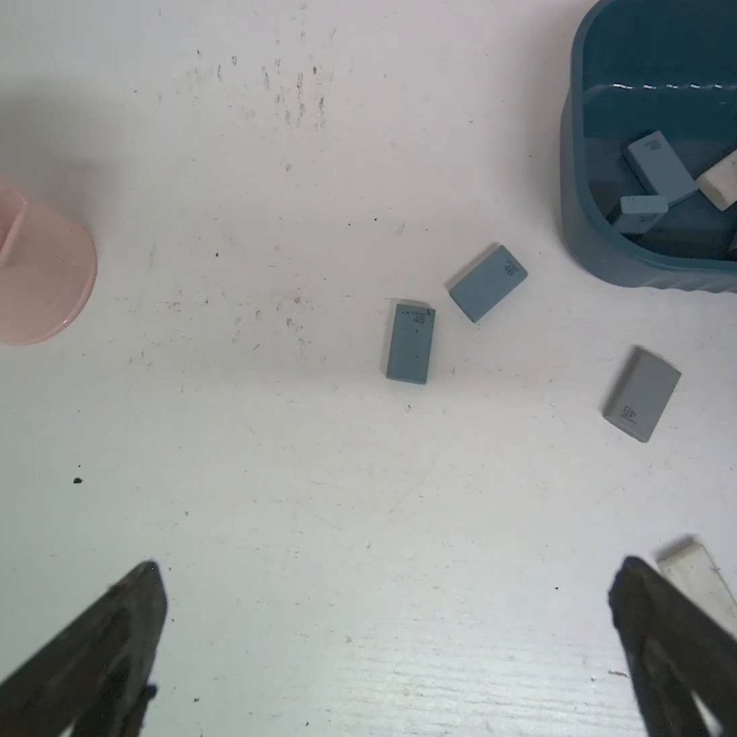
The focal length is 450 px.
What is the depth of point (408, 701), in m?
0.243
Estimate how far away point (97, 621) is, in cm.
7.6
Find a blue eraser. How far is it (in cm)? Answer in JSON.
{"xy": [660, 169], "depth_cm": 28.9}
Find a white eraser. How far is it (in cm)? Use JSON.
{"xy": [723, 183], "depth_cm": 28.3}
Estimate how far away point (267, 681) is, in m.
0.249
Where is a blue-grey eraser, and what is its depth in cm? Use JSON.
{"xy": [499, 273], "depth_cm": 28.5}
